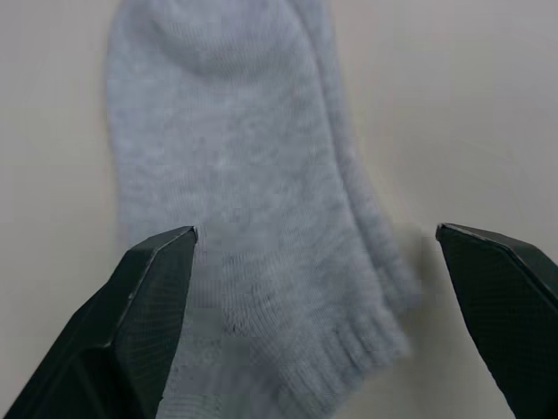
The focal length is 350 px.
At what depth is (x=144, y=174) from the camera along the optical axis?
0.418ft

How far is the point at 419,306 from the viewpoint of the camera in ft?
0.296

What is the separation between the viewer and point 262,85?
0.414 ft

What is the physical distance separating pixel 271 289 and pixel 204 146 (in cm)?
5.7

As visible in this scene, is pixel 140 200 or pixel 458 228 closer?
pixel 458 228

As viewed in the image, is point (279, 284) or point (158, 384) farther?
point (279, 284)

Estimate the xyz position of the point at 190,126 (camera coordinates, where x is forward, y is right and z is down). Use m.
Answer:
(0.128, -0.033, -0.031)

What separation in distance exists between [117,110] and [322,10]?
90 millimetres

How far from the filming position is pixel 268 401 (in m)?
0.095

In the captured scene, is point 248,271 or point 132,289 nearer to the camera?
point 132,289

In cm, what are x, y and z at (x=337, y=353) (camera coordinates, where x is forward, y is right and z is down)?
(8.9, 1.5, 3.7)

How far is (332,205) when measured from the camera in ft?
0.340

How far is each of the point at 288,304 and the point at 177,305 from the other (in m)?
0.031

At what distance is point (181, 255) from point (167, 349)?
22 mm

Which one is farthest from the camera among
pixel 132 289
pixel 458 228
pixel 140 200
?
pixel 140 200

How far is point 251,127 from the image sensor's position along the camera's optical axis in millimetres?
123

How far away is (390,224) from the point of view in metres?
0.101

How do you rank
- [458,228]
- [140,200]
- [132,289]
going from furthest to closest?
[140,200] > [458,228] > [132,289]

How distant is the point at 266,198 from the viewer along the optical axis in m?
0.112

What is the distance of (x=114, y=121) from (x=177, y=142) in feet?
0.106

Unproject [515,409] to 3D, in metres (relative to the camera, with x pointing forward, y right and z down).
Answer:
(0.069, 0.047, 0.040)

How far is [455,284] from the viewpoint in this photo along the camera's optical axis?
0.090 m

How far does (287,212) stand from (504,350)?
6.4 cm
